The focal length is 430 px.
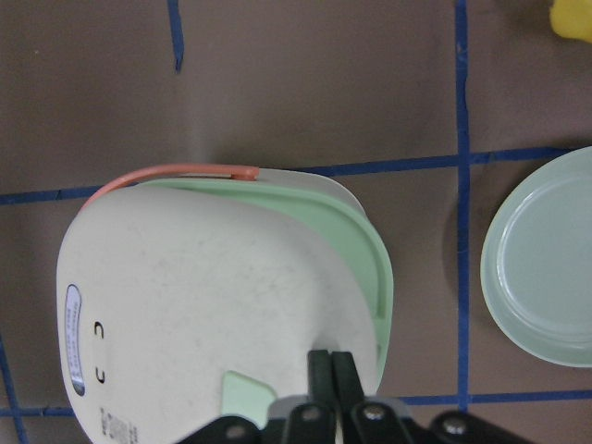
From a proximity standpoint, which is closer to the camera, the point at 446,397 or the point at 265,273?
the point at 265,273

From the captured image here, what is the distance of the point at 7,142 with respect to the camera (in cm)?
41.0

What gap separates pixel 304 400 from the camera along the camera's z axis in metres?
0.13

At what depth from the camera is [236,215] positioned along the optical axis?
19.6 centimetres

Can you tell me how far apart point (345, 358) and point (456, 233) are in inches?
10.83

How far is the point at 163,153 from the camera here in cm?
39.9

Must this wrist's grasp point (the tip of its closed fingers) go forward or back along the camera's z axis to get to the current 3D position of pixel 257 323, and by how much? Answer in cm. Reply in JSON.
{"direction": "forward", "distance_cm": 2.2}

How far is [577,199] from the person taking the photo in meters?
0.37

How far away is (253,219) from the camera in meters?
0.19

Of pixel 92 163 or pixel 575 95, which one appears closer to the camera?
pixel 575 95

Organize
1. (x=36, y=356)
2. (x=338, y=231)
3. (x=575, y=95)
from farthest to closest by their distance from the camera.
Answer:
(x=36, y=356) → (x=575, y=95) → (x=338, y=231)

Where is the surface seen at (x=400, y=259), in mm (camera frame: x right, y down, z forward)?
(93, 38, 402)

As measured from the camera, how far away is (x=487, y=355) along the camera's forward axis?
0.41 meters

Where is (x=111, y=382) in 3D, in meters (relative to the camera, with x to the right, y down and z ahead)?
(-0.107, 0.092, 0.239)

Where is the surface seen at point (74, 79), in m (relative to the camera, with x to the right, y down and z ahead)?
(-0.209, -0.129, 0.391)

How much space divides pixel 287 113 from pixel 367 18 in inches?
4.07

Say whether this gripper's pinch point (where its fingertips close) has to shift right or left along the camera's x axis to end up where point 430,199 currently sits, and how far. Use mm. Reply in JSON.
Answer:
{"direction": "right", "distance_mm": 106}

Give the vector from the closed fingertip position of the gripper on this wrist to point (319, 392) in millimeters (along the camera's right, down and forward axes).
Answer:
(-5, -8, -32)

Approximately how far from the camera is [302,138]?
38.5 centimetres

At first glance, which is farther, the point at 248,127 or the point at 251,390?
the point at 248,127

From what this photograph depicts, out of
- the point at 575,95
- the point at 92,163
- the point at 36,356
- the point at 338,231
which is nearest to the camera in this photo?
the point at 338,231

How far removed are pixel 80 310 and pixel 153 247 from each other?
78mm

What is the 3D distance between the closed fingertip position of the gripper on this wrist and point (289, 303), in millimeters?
33

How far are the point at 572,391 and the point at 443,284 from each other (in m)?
0.17

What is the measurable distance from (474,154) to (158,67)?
0.955 feet

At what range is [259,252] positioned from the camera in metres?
0.18

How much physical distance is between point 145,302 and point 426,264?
0.879 feet
